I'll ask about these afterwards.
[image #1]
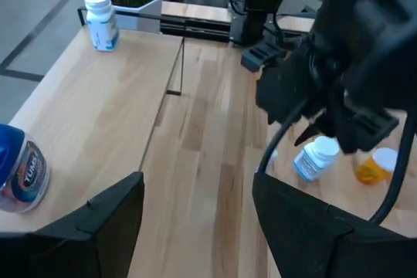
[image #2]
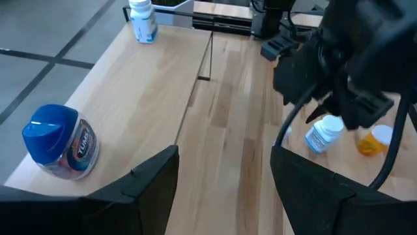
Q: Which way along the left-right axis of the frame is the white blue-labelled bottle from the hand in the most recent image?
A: Left
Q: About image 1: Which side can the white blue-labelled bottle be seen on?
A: Left
